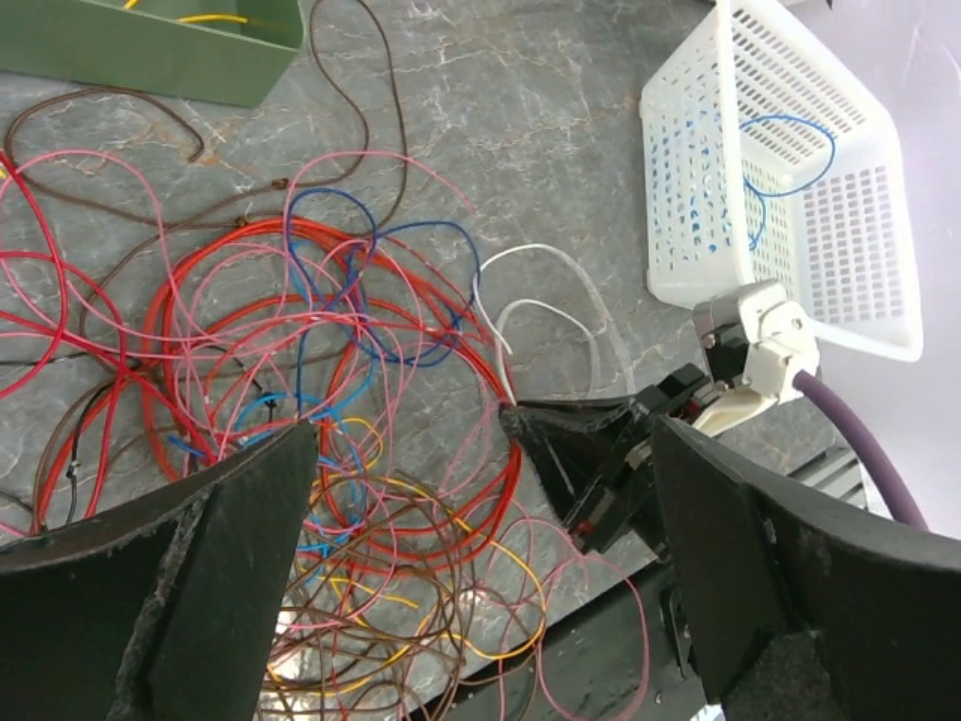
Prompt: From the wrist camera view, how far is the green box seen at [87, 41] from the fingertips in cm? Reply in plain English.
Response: The straight-line distance between the gripper tips and the green box seen at [87, 41] is 22.0 cm.

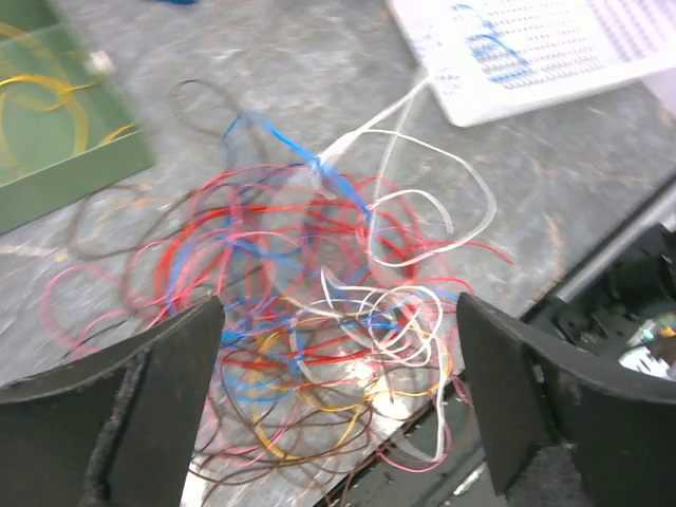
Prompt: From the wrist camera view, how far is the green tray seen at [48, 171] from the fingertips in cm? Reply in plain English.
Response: The straight-line distance between the gripper tips and the green tray seen at [48, 171] is 28.3 cm.

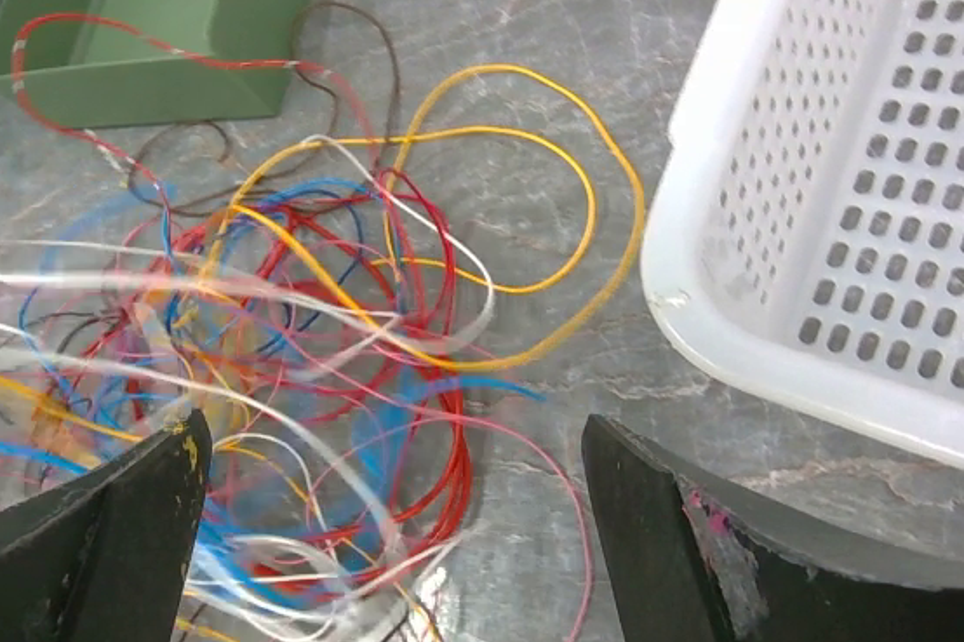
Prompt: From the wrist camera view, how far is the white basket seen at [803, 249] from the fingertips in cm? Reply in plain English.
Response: The straight-line distance between the gripper tips and the white basket seen at [803, 249] is 19.9 cm.

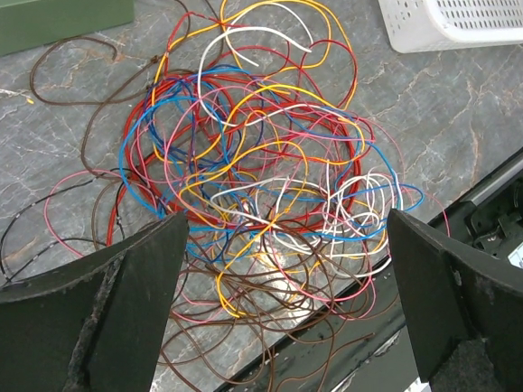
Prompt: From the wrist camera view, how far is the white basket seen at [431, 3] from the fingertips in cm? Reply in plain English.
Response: The straight-line distance between the gripper tips and the white basket seen at [431, 3] is 27.7 cm.

